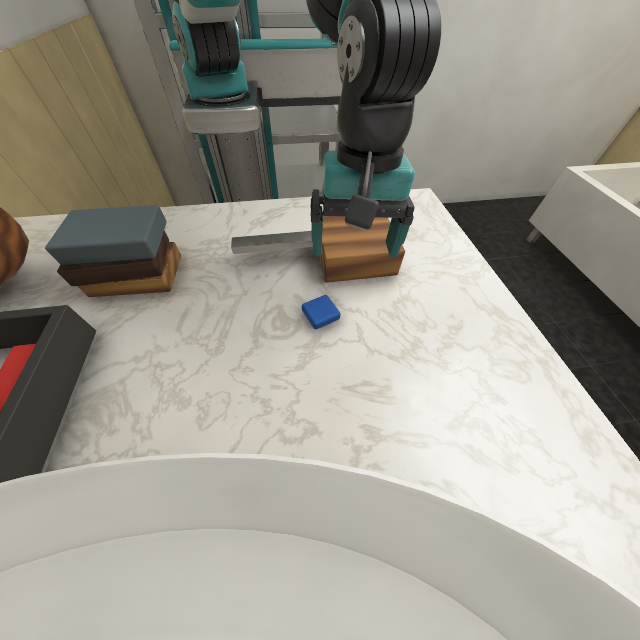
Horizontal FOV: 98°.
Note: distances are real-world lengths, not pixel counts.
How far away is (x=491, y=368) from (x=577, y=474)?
0.147 m

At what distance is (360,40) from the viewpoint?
207mm

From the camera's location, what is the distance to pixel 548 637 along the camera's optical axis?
7.64 inches

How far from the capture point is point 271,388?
1.255 ft

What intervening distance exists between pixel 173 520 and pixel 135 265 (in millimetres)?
363

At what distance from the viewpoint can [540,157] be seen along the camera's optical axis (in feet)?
7.016

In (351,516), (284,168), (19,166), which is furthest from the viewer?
(284,168)

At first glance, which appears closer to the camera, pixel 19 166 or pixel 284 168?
pixel 19 166

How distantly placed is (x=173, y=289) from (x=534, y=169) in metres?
2.874

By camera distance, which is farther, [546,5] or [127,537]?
[546,5]

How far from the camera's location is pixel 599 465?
1.085 feet

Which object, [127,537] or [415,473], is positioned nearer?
[127,537]

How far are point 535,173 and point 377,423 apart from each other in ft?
9.376

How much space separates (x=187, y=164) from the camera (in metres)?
1.787

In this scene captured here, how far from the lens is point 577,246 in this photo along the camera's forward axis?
1666 millimetres

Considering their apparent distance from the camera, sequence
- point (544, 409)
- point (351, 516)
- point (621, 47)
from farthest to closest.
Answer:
1. point (621, 47)
2. point (544, 409)
3. point (351, 516)

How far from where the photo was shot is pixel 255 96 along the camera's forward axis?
0.661 meters

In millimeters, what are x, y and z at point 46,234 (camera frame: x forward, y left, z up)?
(578, 575, 180)

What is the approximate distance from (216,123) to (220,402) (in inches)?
24.22

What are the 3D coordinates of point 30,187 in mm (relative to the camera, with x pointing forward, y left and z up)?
(825, 869, 398)

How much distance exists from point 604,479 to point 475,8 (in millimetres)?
2162

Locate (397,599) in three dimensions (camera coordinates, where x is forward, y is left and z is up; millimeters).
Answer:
(226, -64, -230)

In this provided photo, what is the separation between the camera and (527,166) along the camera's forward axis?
85.91 inches
